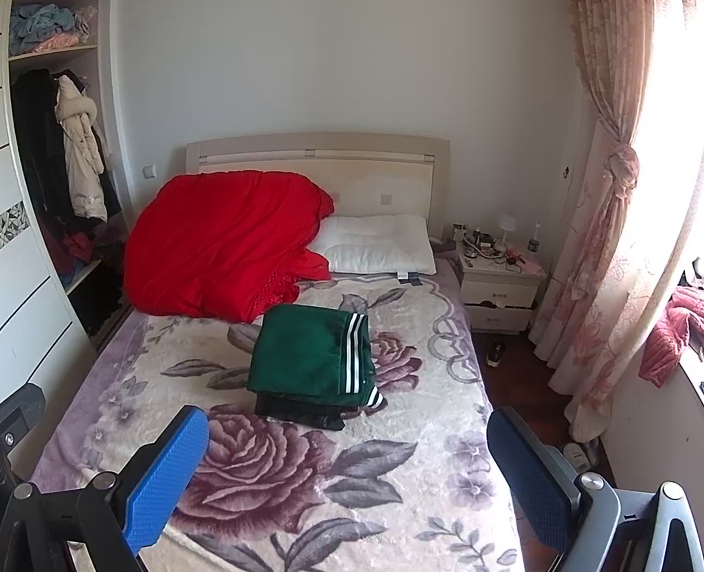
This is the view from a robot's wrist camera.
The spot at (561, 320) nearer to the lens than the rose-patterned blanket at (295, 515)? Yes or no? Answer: no
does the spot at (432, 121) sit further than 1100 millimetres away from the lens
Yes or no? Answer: yes
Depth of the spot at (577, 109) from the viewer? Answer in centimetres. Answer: 117.2
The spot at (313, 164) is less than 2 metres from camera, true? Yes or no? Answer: yes
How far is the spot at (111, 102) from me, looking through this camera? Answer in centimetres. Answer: 122.1
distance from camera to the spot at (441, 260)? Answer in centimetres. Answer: 147.4
